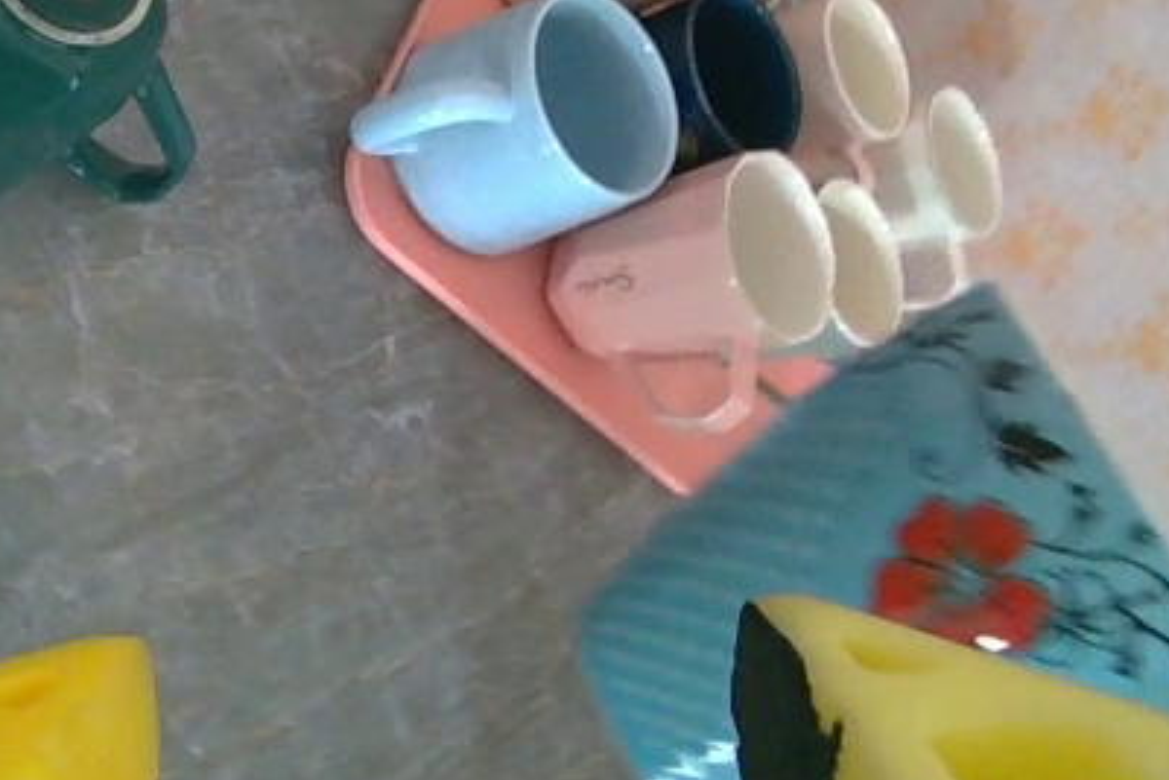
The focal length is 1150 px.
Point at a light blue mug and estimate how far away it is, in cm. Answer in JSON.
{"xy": [530, 127], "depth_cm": 44.1}
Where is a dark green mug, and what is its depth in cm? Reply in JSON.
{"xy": [4, 18], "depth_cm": 28.1}
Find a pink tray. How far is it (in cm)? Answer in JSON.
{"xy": [495, 296], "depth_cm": 52.1}
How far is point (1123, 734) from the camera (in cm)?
6.8
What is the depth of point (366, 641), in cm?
44.2
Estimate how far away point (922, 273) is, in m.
0.61
